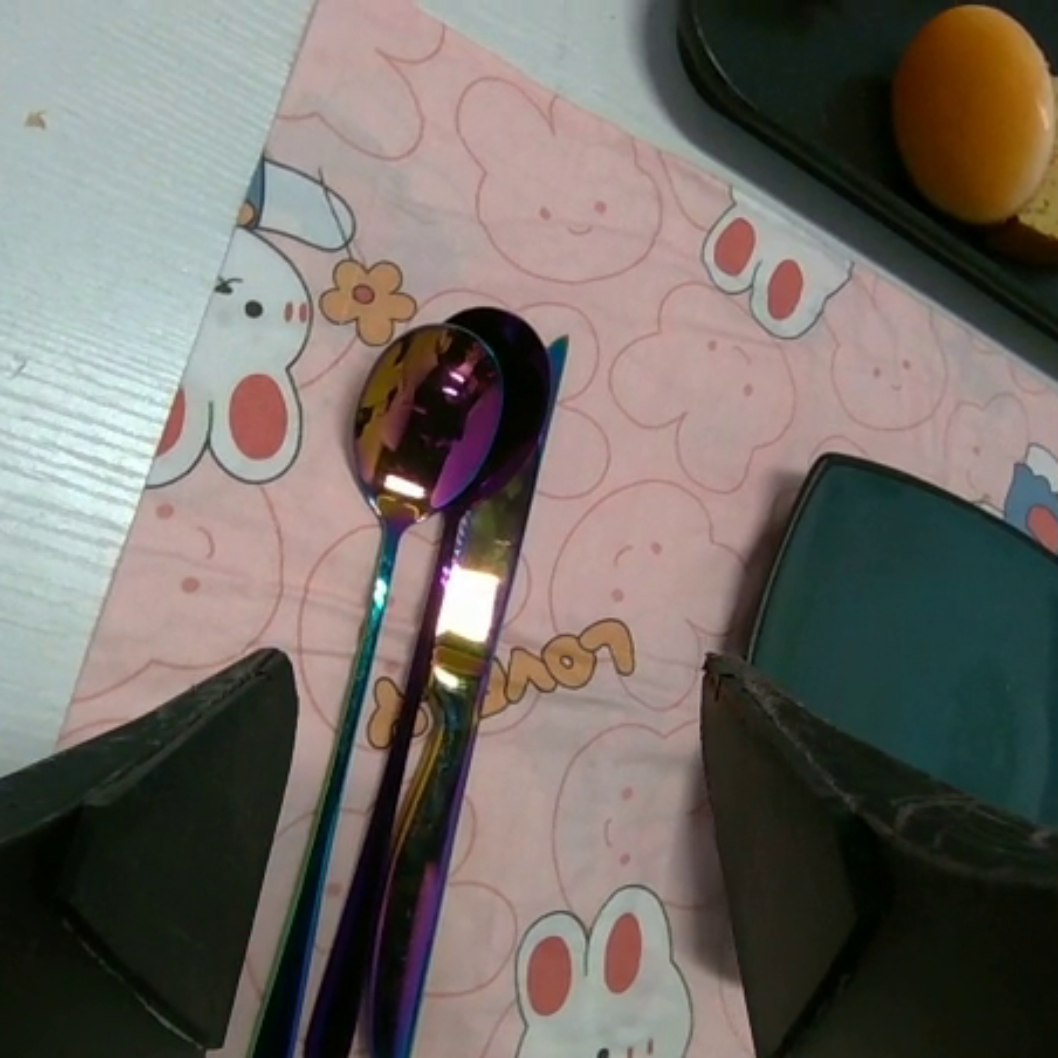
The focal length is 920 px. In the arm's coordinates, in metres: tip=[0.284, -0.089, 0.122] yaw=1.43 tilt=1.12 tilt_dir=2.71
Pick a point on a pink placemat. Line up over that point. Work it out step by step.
Pink placemat: pixel (429, 186)
Where the gripper would land: (298, 688)
Error right in the image ≈ 0.031 m
Error up in the image ≈ 0.149 m
Image right, in the arm's axes = (cos(yaw), sin(yaw)) = (cos(1.43), sin(1.43)) = (0.140, 0.990)
Image up, in the arm's axes = (-sin(yaw), cos(yaw)) = (-0.990, 0.140)
Move = error right × image right + error up × image up = 0.031 × (0.140, 0.990) + 0.149 × (-0.990, 0.140) = (-0.143, 0.052) m
New position = tip + move = (0.284, -0.089) + (-0.143, 0.052) = (0.141, -0.037) m
Distance to move = √((-0.143)² + 0.052²) = 0.152 m
Already lined up (within 0.02 m)? 0.152 ≥ 0.02, so no
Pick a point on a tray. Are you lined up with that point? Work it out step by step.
Tray: pixel (797, 71)
Where the gripper would land: (298, 688)
Error right in the image ≈ 0.181 m
Error up in the image ≈ 0.240 m
Image right, in the arm's axes = (cos(yaw), sin(yaw)) = (cos(1.43), sin(1.43)) = (0.140, 0.990)
Image up, in the arm's axes = (-sin(yaw), cos(yaw)) = (-0.990, 0.140)
Move = error right × image right + error up × image up = 0.181 × (0.140, 0.990) + 0.240 × (-0.990, 0.140) = (-0.212, 0.213) m
New position = tip + move = (0.284, -0.089) + (-0.212, 0.213) = (0.072, 0.124) m
Distance to move = √((-0.212)² + 0.213²) = 0.301 m
Lined up (within 0.02 m)? 0.301 ≥ 0.02, so no
